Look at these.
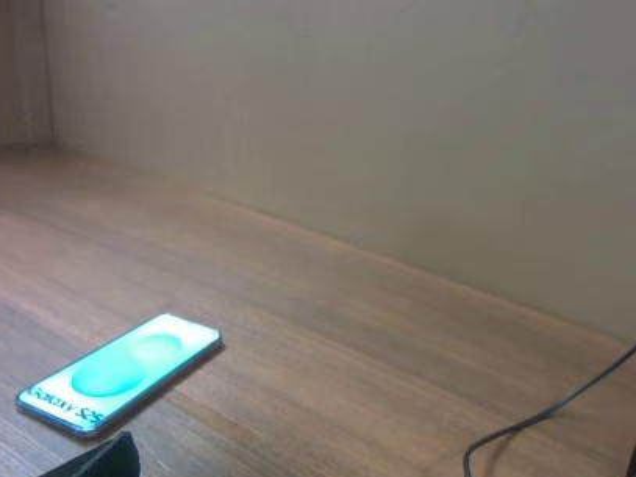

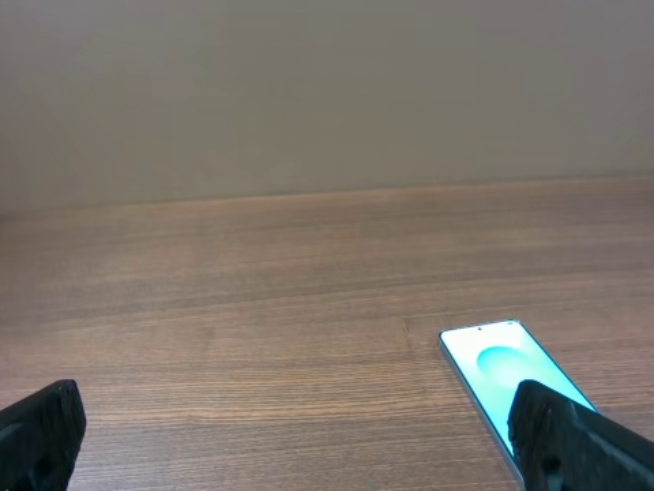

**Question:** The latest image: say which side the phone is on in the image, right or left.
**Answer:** Right

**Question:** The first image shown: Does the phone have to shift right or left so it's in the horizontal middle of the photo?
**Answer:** Right

